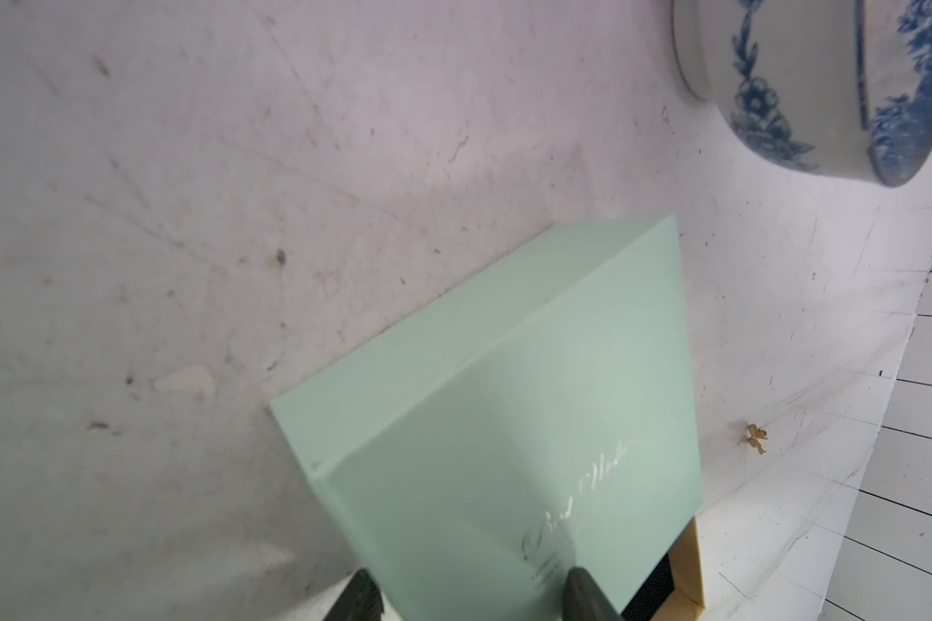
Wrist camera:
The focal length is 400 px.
How far ahead along the tool axis is the bowl @ (828, 80) from the TCP? In inches, please.
Answer: 1.7
What vertical offset, in the gripper frame, lies between the bowl @ (828, 80) and the gripper's approach axis? In inches, please.
Answer: up 3.9
